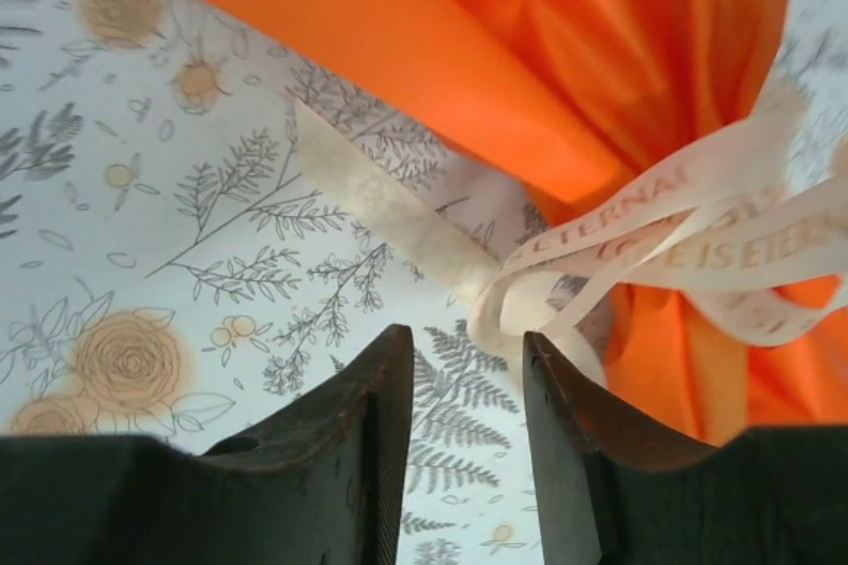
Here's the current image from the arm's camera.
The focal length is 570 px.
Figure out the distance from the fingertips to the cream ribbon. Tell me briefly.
Roughly 3.6 inches.
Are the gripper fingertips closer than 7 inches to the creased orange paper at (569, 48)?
yes
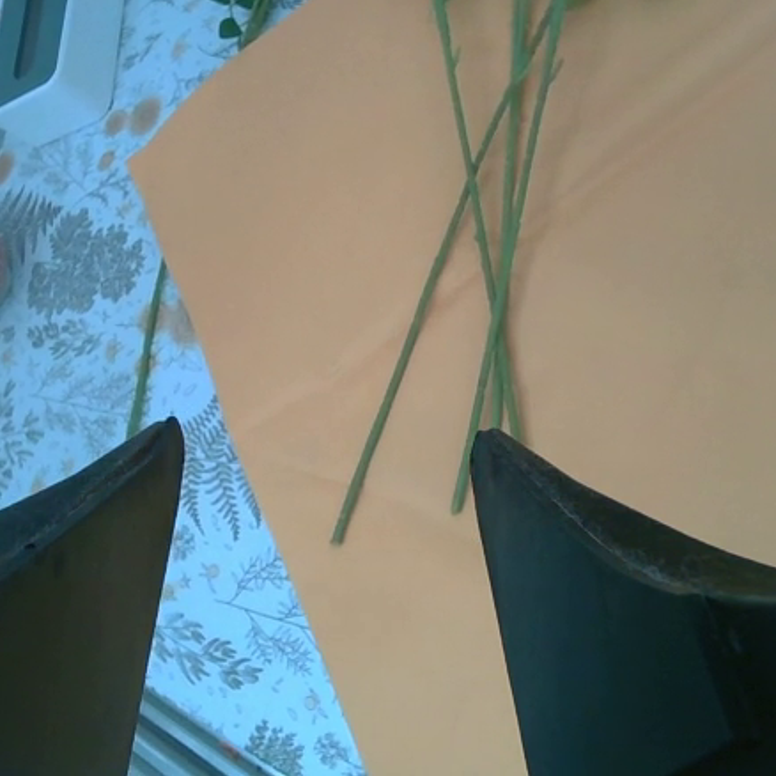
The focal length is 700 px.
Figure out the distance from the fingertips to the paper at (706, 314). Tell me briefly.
Roughly 10.8 inches.
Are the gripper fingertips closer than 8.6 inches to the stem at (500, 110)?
no
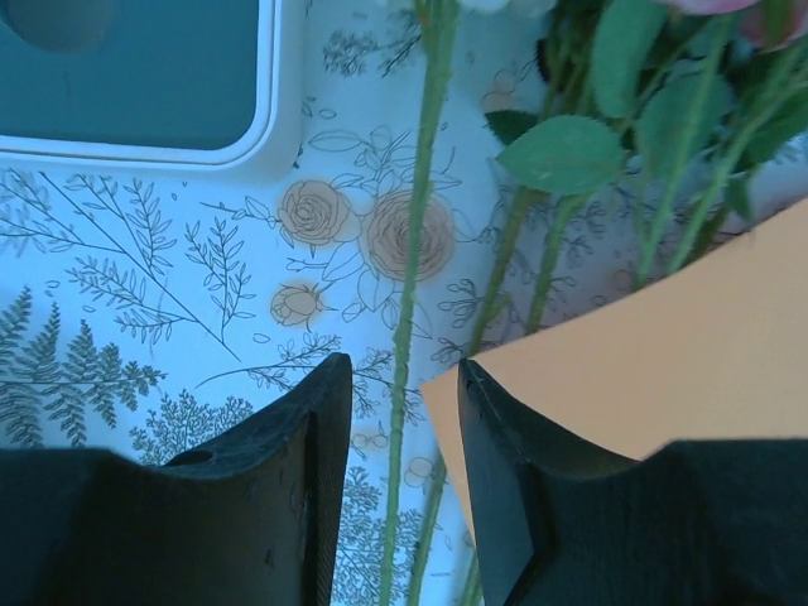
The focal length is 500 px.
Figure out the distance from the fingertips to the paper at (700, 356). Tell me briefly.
Roughly 5.9 inches.
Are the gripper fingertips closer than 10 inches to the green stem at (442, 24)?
yes
